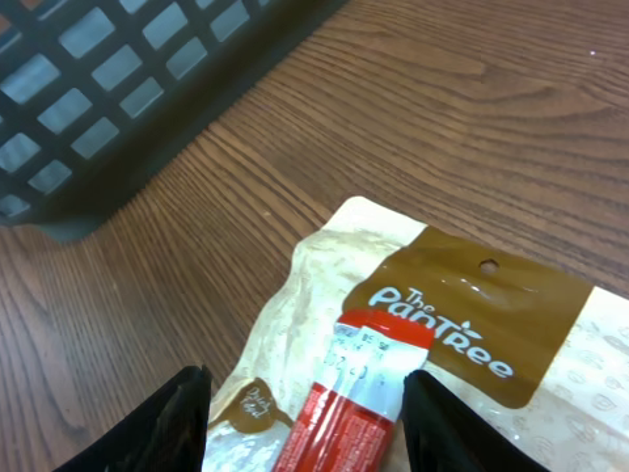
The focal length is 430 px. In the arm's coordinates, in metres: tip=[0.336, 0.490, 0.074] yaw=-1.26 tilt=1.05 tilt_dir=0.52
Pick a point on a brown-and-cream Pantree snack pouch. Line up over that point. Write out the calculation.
Brown-and-cream Pantree snack pouch: at (594, 379)
Where the gripper would land: (356, 423)
Error right in the picture ≈ 0.071 m
Error up in the picture ≈ 0.012 m
Picture right, in the arm's axes = (cos(yaw), sin(yaw)) = (cos(-1.26), sin(-1.26)) = (0.306, -0.952)
Picture up, in the arm's axes = (-sin(yaw), cos(yaw)) = (0.952, 0.306)
Move = error right × picture right + error up × picture up = 0.071 × (0.306, -0.952) + 0.012 × (0.952, 0.306) = (0.033, -0.064) m
Target = tip + move = (0.336, 0.490) + (0.033, -0.064) = (0.369, 0.426) m
Distance to move = √(0.033² + (-0.064)²) = 0.072 m
Lined up before the move (within 0.02 m)? 0.072 ≥ 0.02, so no
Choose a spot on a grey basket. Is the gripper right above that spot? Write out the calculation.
Grey basket: at (41, 83)
Where the gripper would land: (356, 423)
Error right in the picture ≈ -0.140 m
Error up in the picture ≈ 0.155 m
Picture right, in the arm's axes = (cos(yaw), sin(yaw)) = (cos(-1.26), sin(-1.26)) = (0.306, -0.952)
Picture up, in the arm's axes = (-sin(yaw), cos(yaw)) = (0.952, 0.306)
Move = error right × picture right + error up × picture up = -0.140 × (0.306, -0.952) + 0.155 × (0.952, 0.306) = (0.105, 0.181) m
Target = tip + move = (0.336, 0.490) + (0.105, 0.181) = (0.441, 0.671) m
Distance to move = √(0.105² + 0.181²) = 0.209 m
Lined up (within 0.02 m)? 0.209 ≥ 0.02, so no
